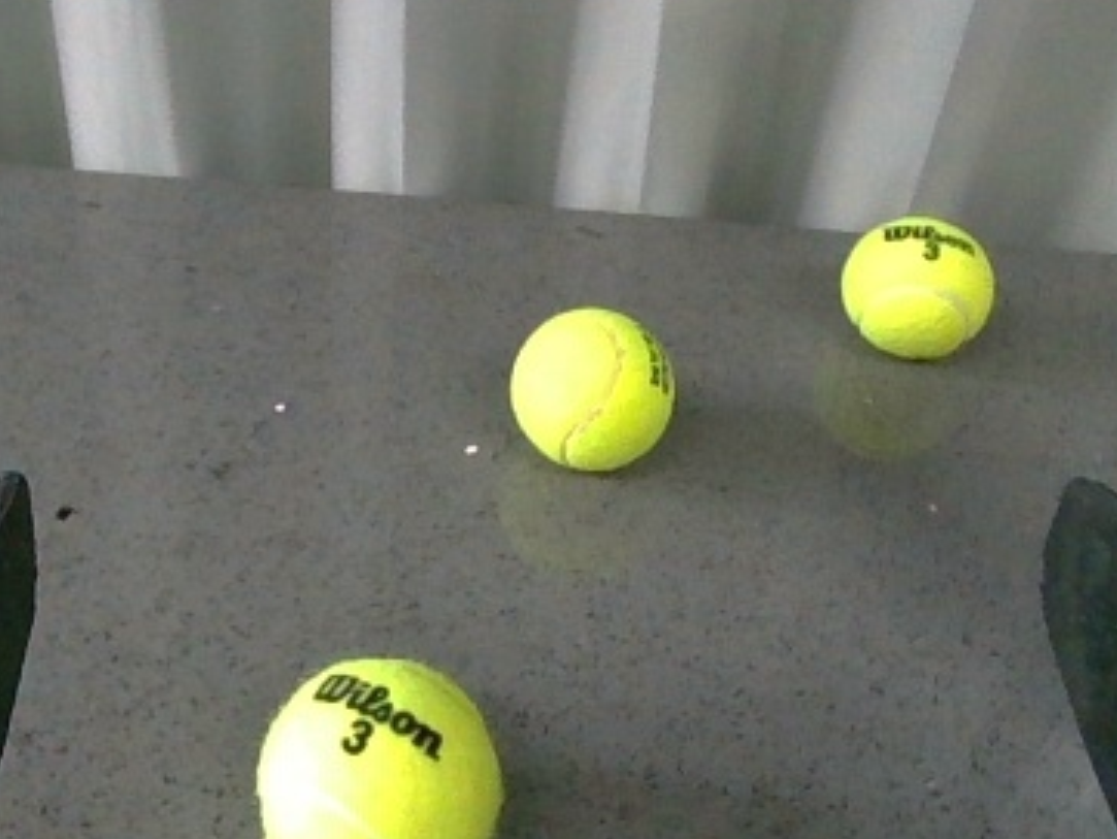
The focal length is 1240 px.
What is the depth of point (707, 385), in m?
0.576
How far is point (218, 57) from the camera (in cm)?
69.8
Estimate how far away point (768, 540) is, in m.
0.487
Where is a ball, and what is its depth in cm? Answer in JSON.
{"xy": [379, 784], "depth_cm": 32.5}
